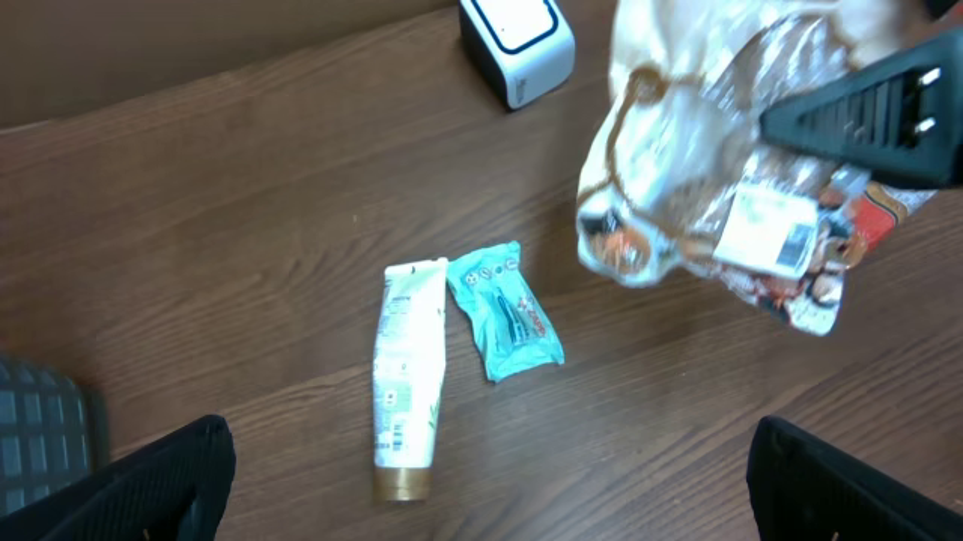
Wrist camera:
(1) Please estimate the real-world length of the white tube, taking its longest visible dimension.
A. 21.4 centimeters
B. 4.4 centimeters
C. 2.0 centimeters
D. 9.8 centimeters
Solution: A. 21.4 centimeters
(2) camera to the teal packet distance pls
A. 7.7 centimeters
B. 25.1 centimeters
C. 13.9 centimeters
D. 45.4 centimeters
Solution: D. 45.4 centimeters
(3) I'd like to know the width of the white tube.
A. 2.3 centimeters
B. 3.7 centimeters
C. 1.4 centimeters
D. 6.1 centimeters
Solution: D. 6.1 centimeters
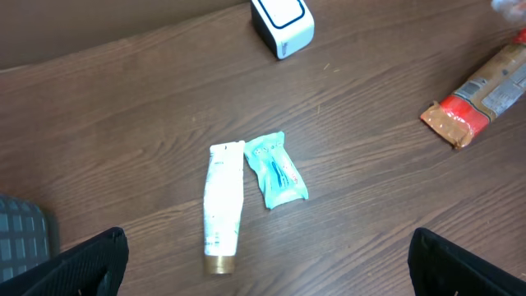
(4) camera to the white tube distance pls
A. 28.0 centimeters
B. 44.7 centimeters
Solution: B. 44.7 centimeters
